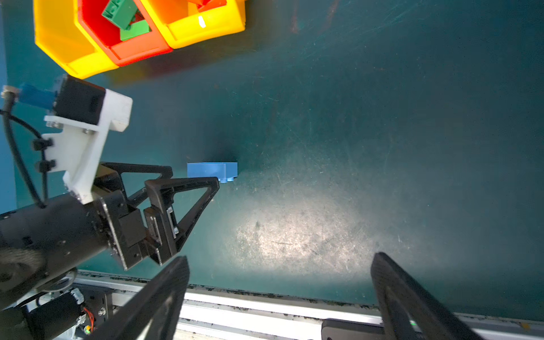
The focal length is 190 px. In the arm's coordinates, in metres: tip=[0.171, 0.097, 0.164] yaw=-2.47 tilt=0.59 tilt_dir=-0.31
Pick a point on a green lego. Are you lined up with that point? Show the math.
Green lego: at (119, 12)
Going straight down, the gripper lands at: (312, 203)
Error right in the image ≈ -0.274 m
Error up in the image ≈ 0.258 m
Image right, in the arm's axes = (cos(yaw), sin(yaw)) = (cos(-2.47), sin(-2.47)) = (-0.783, -0.622)
Image up, in the arm's axes = (-sin(yaw), cos(yaw)) = (0.622, -0.783)
Move = error right × image right + error up × image up = -0.274 × (-0.783, -0.622) + 0.258 × (0.622, -0.783) = (0.375, -0.032) m
Target = tip + move = (0.171, 0.097) + (0.375, -0.032) = (0.546, 0.065) m
Distance to move = √(0.375² + (-0.032)²) = 0.376 m
Lined up (within 0.02 m)? 0.376 ≥ 0.02, so no
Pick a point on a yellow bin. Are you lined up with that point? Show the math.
Yellow bin: at (186, 26)
Going straight down, the gripper lands at: (312, 203)
Error right in the image ≈ -0.156 m
Error up in the image ≈ 0.215 m
Image right, in the arm's axes = (cos(yaw), sin(yaw)) = (cos(-2.47), sin(-2.47)) = (-0.783, -0.622)
Image up, in the arm's axes = (-sin(yaw), cos(yaw)) = (0.622, -0.783)
Move = error right × image right + error up × image up = -0.156 × (-0.783, -0.622) + 0.215 × (0.622, -0.783) = (0.256, -0.071) m
Target = tip + move = (0.171, 0.097) + (0.256, -0.071) = (0.427, 0.026) m
Distance to move = √(0.256² + (-0.071)²) = 0.266 m
Lined up (within 0.02 m)? 0.266 ≥ 0.02, so no
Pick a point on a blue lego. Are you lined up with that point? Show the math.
Blue lego: at (223, 170)
Going straight down, the gripper lands at: (312, 203)
Error right in the image ≈ -0.108 m
Error up in the image ≈ 0.039 m
Image right, in the arm's axes = (cos(yaw), sin(yaw)) = (cos(-2.47), sin(-2.47)) = (-0.783, -0.622)
Image up, in the arm's axes = (-sin(yaw), cos(yaw)) = (0.622, -0.783)
Move = error right × image right + error up × image up = -0.108 × (-0.783, -0.622) + 0.039 × (0.622, -0.783) = (0.109, 0.037) m
Target = tip + move = (0.171, 0.097) + (0.109, 0.037) = (0.280, 0.134) m
Distance to move = √(0.109² + 0.037²) = 0.115 m
Lined up (within 0.02 m)? 0.115 ≥ 0.02, so no
